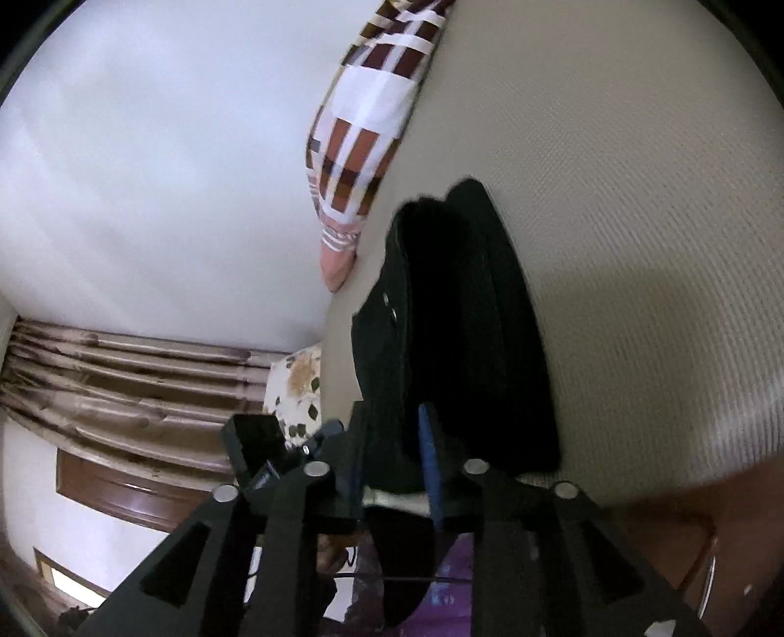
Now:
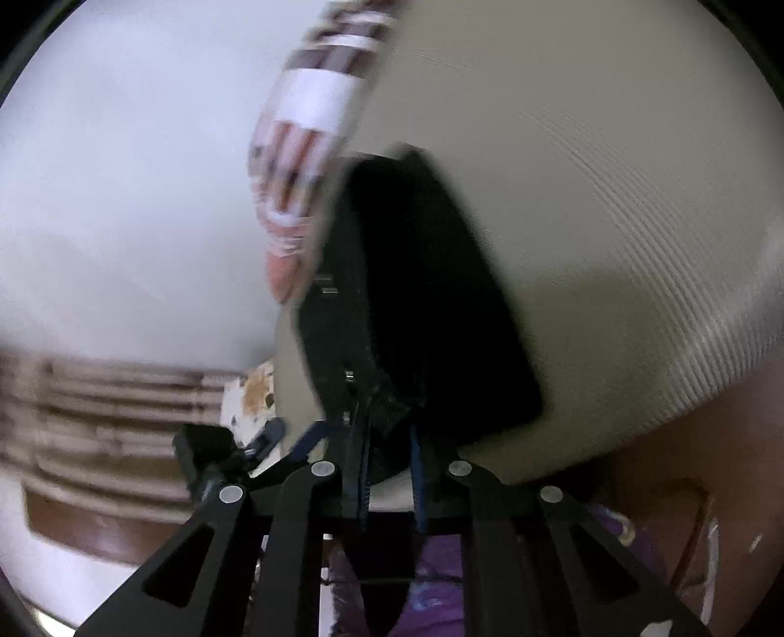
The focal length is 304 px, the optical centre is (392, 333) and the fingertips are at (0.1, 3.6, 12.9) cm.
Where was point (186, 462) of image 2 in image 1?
[234, 450]
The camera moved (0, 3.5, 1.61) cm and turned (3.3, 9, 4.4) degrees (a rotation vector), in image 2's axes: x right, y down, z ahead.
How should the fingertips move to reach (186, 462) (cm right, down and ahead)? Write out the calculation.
In image 1: (234, 450)
Lens distortion: too large to triangulate
Estimated depth ≈ 24.5 cm
Right of the camera ≈ -21.6 cm
Down from the camera ≈ 13.6 cm
From the fingertips = (right, down, depth) - fingertips = (-21.6, 13.6, 24.5) - (0.1, 3.6, 12.9) = (-21.7, 10.0, 11.6) cm
Between the fingers? no
